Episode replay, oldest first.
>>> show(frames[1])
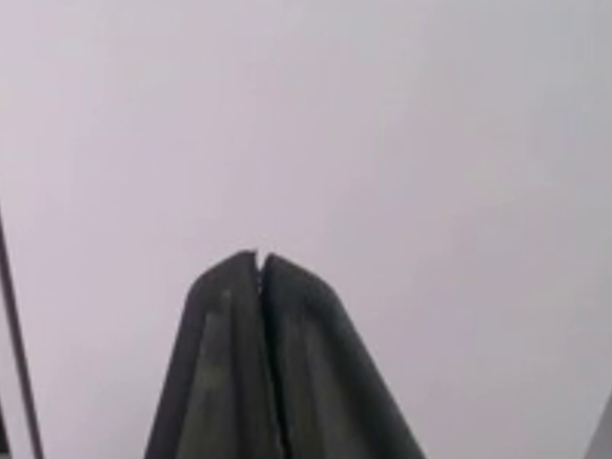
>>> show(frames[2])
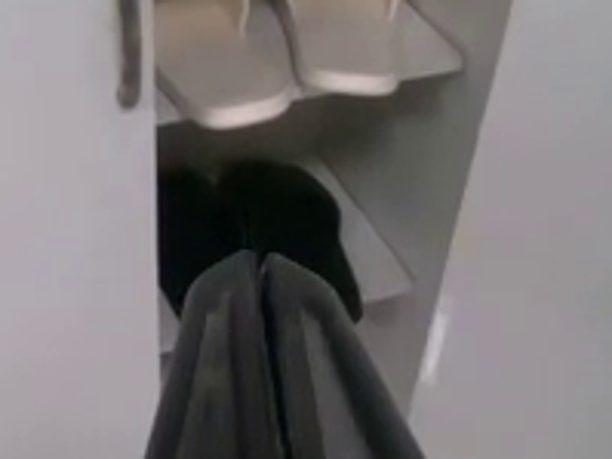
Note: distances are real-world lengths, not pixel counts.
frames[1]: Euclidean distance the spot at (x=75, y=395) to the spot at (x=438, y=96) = 17.2 centimetres
